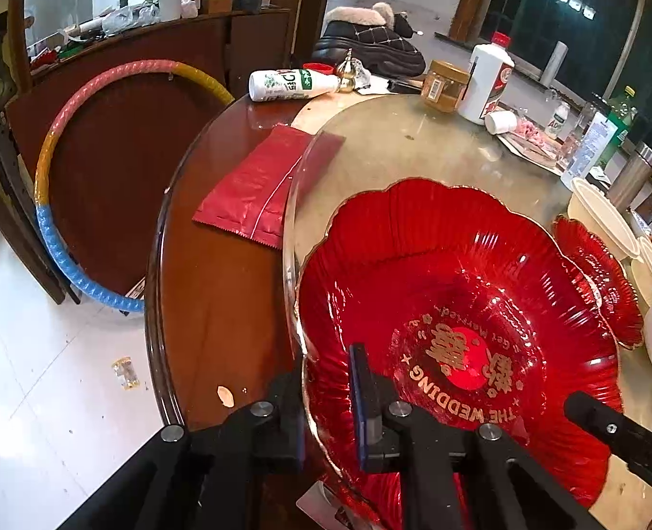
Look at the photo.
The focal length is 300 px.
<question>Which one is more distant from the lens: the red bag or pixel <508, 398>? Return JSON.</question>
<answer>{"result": "red bag"}</answer>
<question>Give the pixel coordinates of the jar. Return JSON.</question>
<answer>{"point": [444, 86]}</answer>
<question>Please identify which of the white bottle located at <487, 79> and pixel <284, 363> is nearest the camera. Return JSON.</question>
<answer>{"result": "pixel <284, 363>"}</answer>
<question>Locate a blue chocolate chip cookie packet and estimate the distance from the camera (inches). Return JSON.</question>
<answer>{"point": null, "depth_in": null}</answer>
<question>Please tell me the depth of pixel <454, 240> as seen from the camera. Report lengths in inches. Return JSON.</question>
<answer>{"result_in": 7.1}</answer>
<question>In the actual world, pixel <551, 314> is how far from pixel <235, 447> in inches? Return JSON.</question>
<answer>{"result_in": 8.2}</answer>
